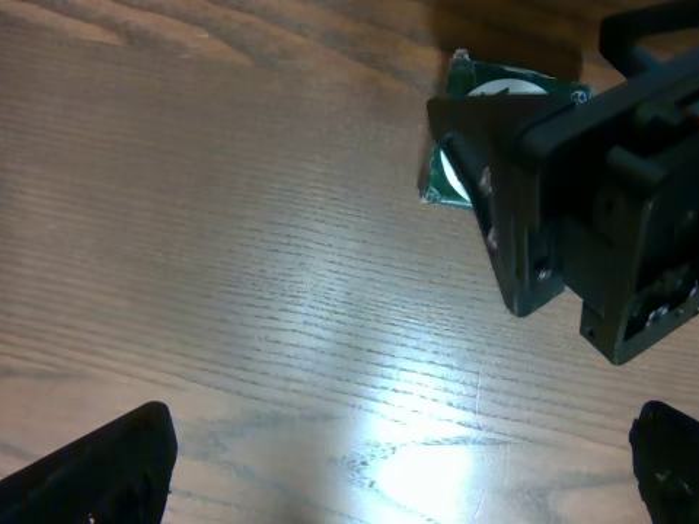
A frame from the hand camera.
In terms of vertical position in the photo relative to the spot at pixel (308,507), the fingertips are further up.
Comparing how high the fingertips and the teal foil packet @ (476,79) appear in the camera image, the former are lower.
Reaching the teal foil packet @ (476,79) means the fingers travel 32 mm to the right, 55 mm up and 137 mm forward.
